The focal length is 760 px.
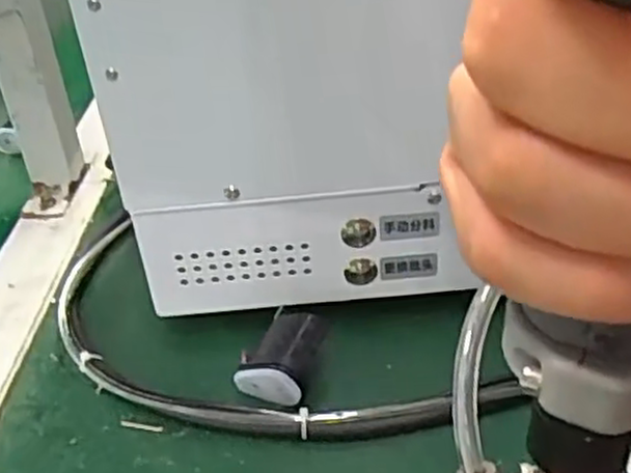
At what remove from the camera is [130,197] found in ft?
1.20

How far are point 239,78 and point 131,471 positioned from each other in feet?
0.60

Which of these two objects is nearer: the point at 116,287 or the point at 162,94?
the point at 162,94

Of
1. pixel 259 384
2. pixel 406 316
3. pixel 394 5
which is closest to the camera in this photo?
pixel 394 5

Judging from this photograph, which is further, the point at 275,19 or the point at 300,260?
the point at 300,260

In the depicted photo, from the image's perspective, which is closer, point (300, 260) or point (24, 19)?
point (300, 260)

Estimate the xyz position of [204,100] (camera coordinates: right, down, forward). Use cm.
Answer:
(-5.0, -6.2, 34.5)

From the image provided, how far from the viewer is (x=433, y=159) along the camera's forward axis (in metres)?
0.36

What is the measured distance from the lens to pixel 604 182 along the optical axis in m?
0.12

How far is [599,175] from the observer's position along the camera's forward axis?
0.385ft

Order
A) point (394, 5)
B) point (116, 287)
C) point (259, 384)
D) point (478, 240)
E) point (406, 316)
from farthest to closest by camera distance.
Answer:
point (116, 287)
point (406, 316)
point (259, 384)
point (394, 5)
point (478, 240)

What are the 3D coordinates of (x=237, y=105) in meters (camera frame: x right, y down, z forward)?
(-0.036, -0.060, 0.349)

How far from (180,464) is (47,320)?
0.14 meters

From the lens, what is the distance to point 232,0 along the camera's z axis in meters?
0.32

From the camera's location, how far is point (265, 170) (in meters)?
0.36

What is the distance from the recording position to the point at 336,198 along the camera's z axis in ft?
1.22

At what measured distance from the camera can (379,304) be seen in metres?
0.41

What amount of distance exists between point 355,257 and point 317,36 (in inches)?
4.55

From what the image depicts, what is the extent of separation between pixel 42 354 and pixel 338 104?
0.21 m

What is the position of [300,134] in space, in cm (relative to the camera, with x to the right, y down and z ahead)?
(-0.7, -4.8, 35.9)

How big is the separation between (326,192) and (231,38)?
0.09m

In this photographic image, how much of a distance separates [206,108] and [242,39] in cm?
3.6

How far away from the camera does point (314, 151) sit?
36.3 centimetres
